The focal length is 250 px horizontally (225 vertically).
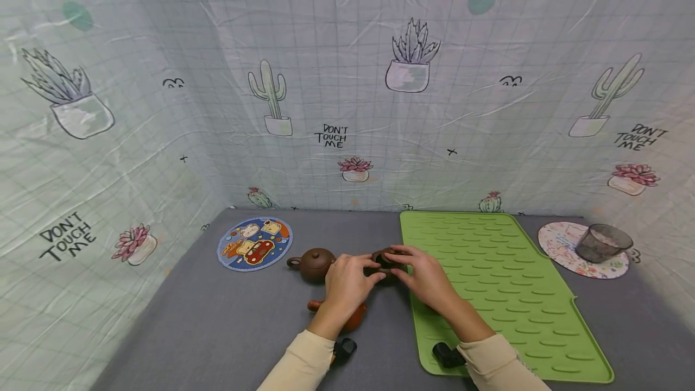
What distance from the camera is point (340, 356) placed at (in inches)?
15.46

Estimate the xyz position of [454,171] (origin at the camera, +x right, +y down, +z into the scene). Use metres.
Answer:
(0.247, -0.068, 0.605)

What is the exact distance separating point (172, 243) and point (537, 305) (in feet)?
2.498

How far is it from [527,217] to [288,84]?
2.314ft

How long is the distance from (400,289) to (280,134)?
44.9cm

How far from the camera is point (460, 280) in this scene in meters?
0.539

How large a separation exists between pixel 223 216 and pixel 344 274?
1.499ft

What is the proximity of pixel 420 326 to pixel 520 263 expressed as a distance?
11.49 inches

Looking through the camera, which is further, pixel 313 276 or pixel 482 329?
pixel 313 276

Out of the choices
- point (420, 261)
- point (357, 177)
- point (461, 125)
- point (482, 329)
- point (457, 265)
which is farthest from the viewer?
point (357, 177)

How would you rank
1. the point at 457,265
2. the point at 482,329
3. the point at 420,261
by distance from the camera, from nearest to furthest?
the point at 482,329 < the point at 420,261 < the point at 457,265

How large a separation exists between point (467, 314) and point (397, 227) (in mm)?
310

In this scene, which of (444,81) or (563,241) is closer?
(444,81)

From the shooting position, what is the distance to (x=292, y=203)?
73.2 centimetres

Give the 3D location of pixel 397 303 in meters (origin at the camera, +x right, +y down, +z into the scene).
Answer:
(0.095, 0.235, 0.512)

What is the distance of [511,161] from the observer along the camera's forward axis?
22.82 inches

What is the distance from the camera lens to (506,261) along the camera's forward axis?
57.8cm

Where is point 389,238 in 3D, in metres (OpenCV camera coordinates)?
(0.099, 0.112, 0.637)

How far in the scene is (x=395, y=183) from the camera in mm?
644

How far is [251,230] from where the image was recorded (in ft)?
2.194

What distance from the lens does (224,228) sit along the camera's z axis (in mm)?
678

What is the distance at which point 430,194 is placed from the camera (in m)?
0.670

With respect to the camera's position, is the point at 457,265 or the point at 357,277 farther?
the point at 457,265
